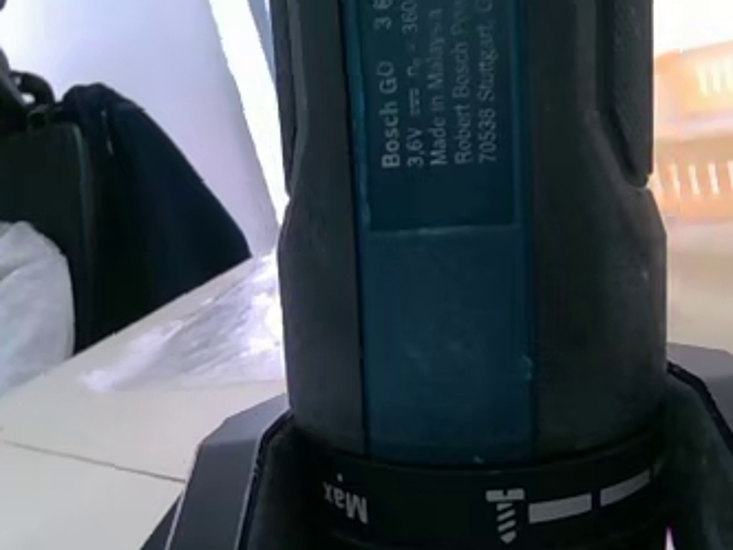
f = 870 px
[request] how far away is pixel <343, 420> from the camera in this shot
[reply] About 7.8 cm.
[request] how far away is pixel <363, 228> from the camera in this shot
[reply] About 7.3 cm.
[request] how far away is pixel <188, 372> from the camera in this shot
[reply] About 58.8 cm.
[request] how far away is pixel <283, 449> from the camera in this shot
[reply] About 8.2 cm.
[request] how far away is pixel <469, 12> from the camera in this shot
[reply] About 6.8 cm.
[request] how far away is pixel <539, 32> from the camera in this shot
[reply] About 6.8 cm.
